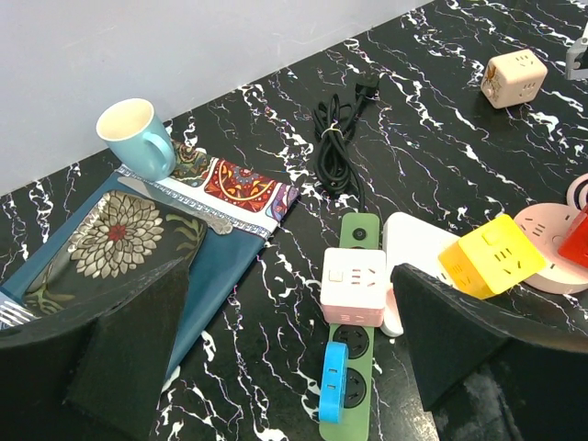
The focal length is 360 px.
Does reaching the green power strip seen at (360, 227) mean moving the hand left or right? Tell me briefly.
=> Right, that's it.
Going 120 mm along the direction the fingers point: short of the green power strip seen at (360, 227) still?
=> yes
